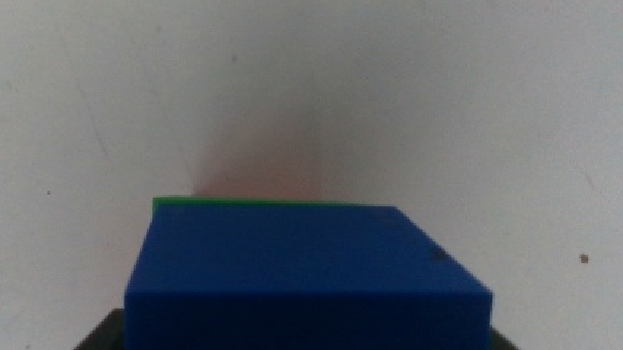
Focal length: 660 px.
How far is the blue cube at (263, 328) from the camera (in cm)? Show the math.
Physical span: about 5.5 cm
Edge pixels: (126, 328), (489, 328)
Span in pixels = 489 - 126 = 363 px
Depth = focal length * physical span / span in pixels = 660 * 5.5 / 363 = 10.0 cm
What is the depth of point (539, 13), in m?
0.25
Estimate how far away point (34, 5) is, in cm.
23.7
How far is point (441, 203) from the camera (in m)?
0.24
